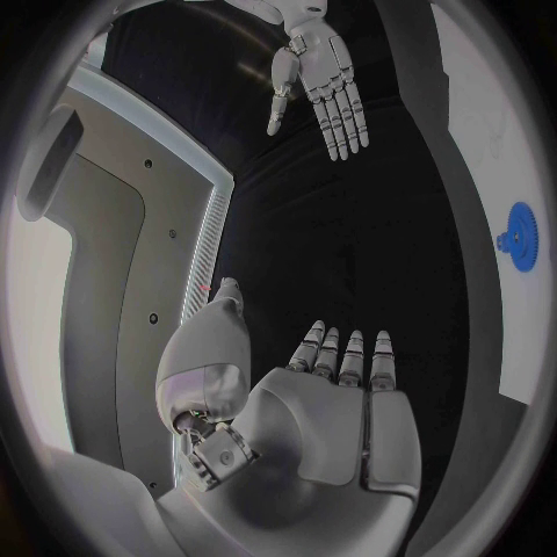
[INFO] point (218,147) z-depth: 1.21 m.
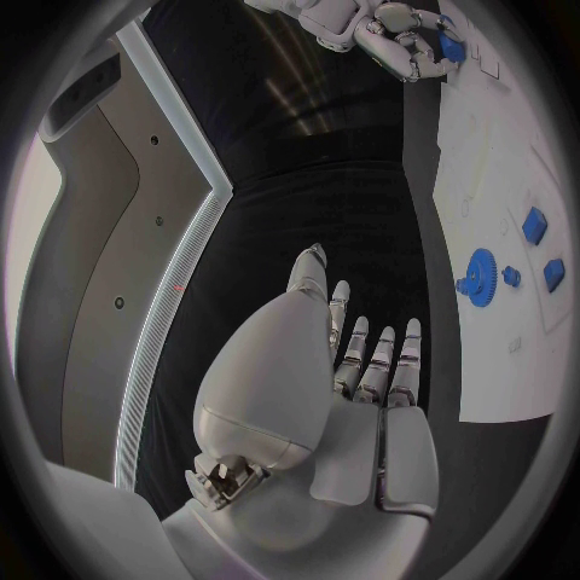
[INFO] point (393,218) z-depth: 0.66 m.
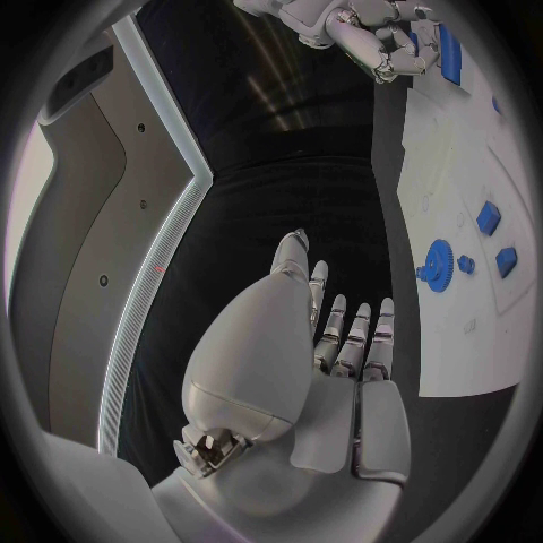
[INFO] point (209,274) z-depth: 0.89 m.
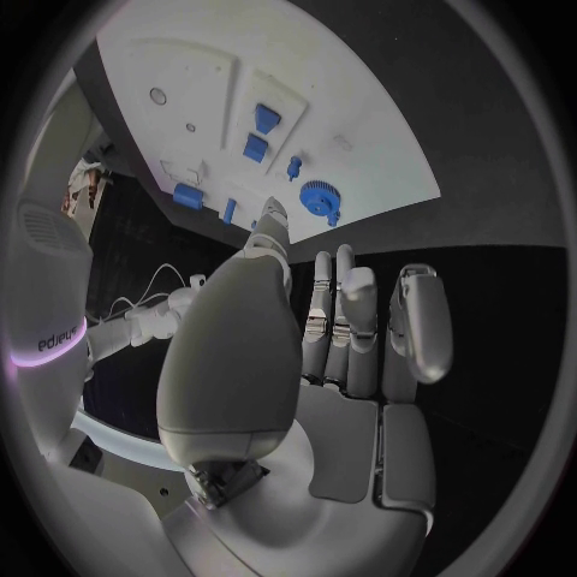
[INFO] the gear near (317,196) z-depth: 0.20 m.
